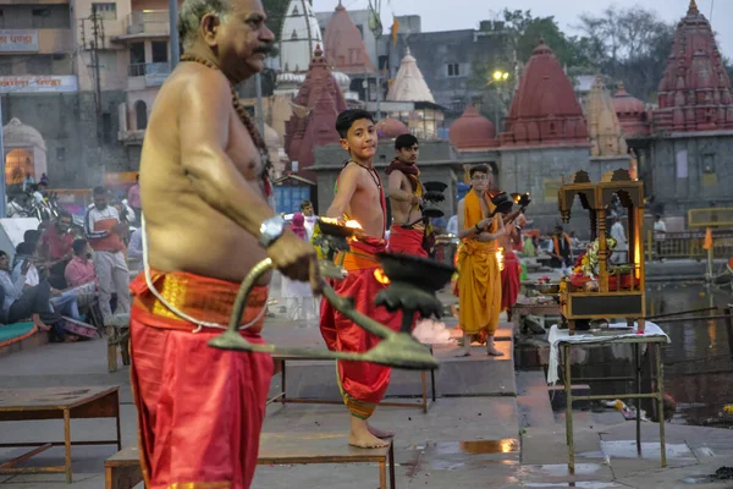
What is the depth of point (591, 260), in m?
8.094
